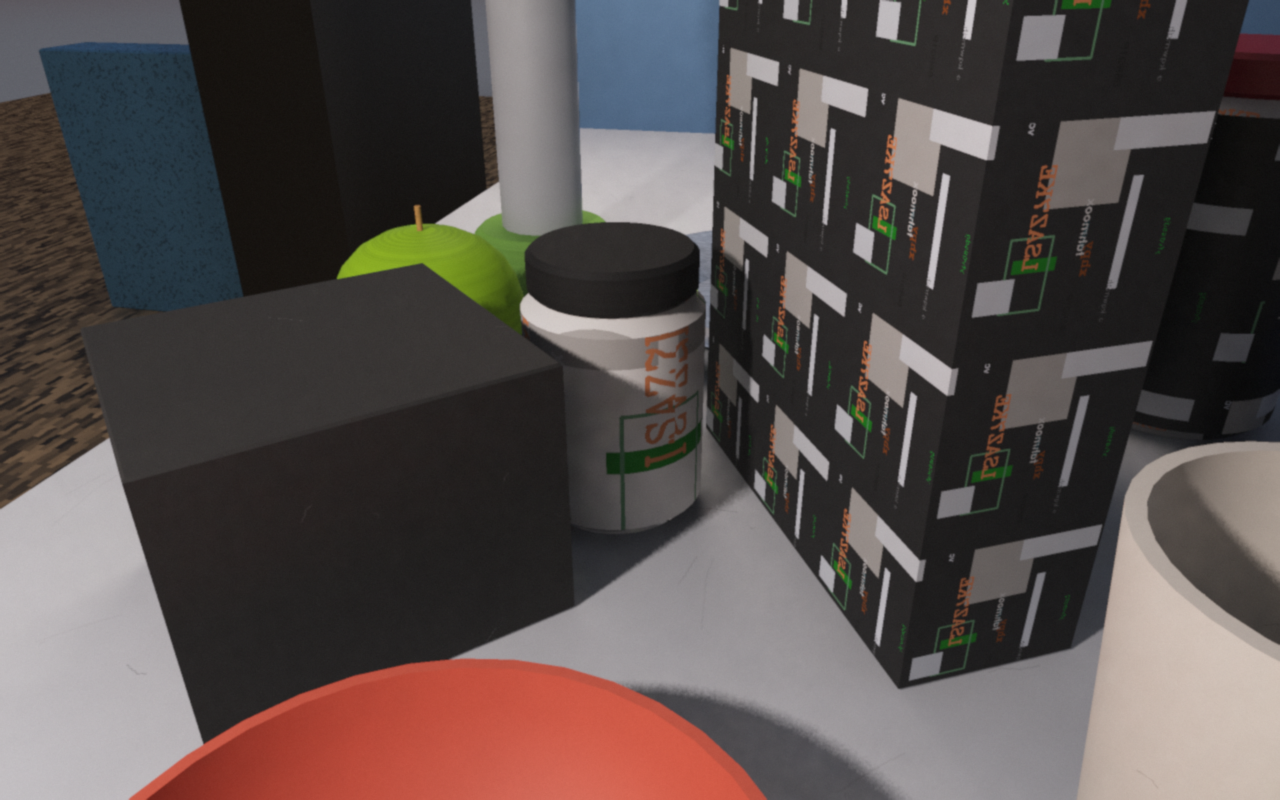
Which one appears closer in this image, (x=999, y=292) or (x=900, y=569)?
(x=999, y=292)

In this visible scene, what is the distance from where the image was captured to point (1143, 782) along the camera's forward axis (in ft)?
0.439

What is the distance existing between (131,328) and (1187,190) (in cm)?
28.0

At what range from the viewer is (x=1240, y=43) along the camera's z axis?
33.7cm

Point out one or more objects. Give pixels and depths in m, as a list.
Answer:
- box (336, 481): 0.222 m

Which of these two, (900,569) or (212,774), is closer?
(212,774)

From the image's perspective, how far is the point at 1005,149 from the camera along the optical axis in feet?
0.610

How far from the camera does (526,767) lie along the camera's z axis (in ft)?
0.674

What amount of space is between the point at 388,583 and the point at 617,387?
0.091 meters

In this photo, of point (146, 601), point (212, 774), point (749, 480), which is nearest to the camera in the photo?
point (212, 774)

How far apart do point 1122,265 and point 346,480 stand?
7.44 inches

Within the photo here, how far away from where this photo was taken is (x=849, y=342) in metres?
0.252

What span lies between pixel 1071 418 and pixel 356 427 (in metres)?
0.174

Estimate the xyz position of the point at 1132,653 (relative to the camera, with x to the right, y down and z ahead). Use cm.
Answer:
(7.1, 3.7, 13.2)

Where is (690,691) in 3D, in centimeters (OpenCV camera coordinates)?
(1.4, 8.1, 25.3)

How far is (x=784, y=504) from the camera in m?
0.313

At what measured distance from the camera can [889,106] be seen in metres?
0.218

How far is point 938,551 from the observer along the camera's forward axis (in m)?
0.232
